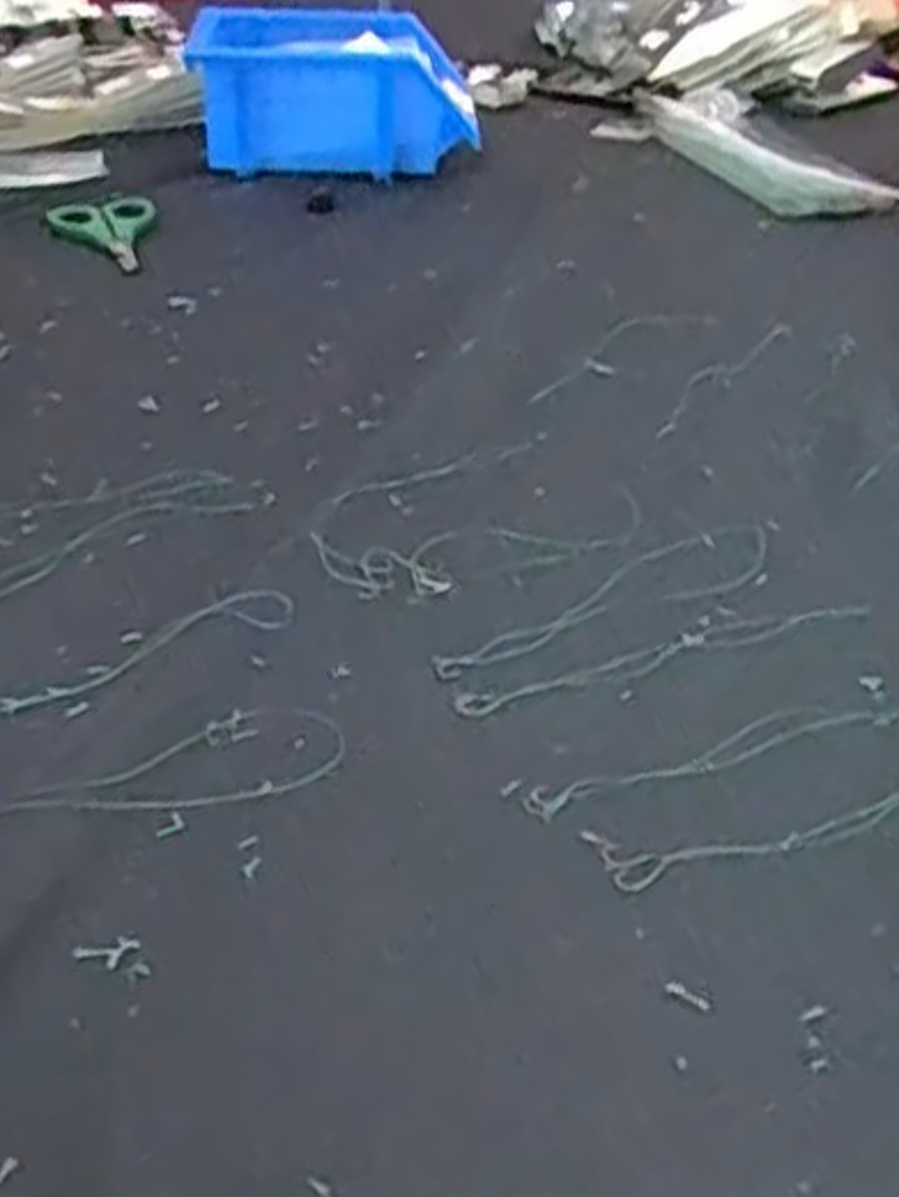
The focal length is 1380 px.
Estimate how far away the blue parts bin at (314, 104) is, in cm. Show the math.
Edges: (201, 95), (473, 102)
True size ≈ 17.8 cm
Size in the image = √((473 − 201)² + (102 − 95)²) = 272 px
Distance = focal length × true size ÷ size in the image = 1380 × 17.8 ÷ 272 = 90.3 cm
